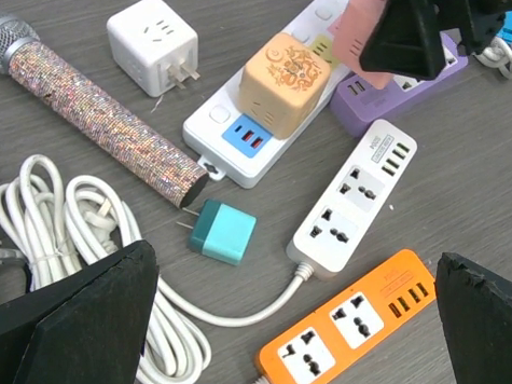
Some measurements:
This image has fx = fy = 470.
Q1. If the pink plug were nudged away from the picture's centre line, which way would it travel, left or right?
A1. Right

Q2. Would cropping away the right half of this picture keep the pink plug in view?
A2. No

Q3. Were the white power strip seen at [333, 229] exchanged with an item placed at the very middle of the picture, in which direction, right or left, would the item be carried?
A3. Right

